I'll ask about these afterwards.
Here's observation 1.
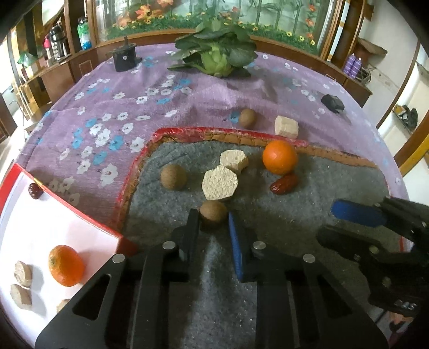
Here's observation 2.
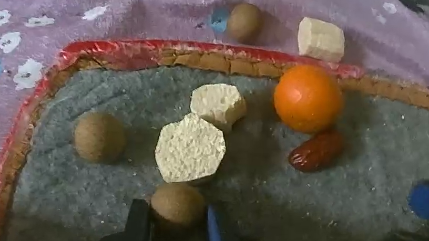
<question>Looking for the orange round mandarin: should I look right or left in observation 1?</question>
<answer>right</answer>
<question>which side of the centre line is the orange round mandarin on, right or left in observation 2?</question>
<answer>right</answer>
